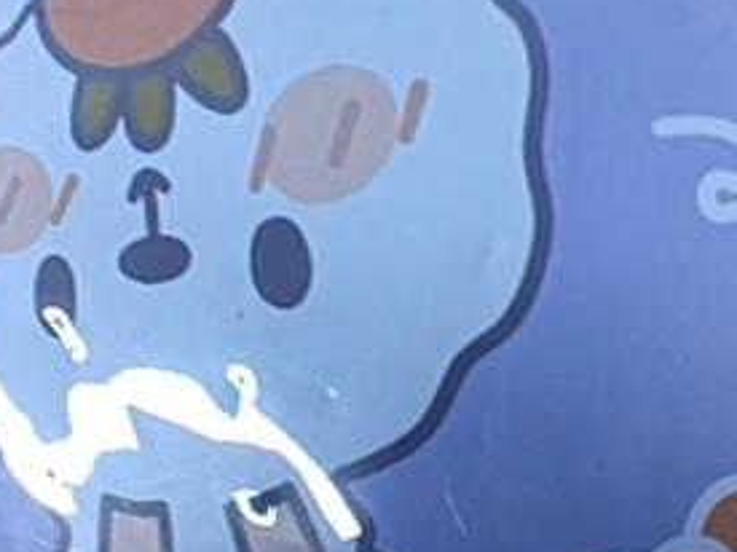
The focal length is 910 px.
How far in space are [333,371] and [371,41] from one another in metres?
0.03

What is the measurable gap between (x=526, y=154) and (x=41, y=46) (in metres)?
0.06

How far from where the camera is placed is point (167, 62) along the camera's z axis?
0.10 meters

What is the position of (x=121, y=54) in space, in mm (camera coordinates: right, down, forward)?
(-30, -26, 104)

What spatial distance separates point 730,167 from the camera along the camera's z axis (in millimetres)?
80

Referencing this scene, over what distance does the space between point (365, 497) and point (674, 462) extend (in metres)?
0.03

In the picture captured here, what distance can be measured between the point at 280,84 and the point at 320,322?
26mm

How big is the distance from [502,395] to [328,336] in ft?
0.06

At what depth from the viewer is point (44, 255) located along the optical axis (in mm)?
108

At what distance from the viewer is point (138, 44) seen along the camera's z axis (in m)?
0.10

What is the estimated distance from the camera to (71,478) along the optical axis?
0.11m

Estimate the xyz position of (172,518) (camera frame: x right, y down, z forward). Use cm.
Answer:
(-2.3, 2.7, 10.0)

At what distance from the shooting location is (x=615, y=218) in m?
0.08

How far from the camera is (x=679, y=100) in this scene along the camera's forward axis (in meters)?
0.08

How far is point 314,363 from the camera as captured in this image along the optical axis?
0.09 meters

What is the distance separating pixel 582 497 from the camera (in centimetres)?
8.4

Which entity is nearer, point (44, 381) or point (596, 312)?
point (596, 312)

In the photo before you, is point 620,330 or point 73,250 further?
point 73,250

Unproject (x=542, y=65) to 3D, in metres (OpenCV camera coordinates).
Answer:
(0.017, -0.021, 0.086)

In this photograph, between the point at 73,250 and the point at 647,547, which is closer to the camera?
the point at 647,547

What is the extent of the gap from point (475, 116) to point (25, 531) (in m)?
0.08
